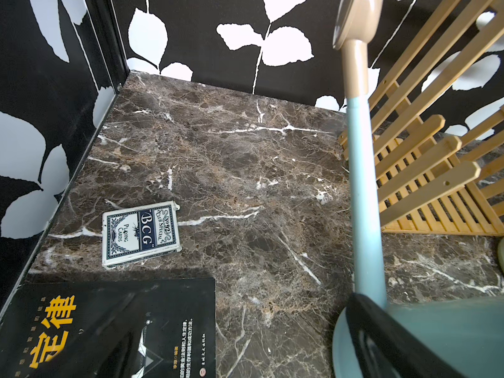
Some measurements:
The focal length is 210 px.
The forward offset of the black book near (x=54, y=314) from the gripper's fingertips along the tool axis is 7 cm.
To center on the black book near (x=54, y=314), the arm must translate left.
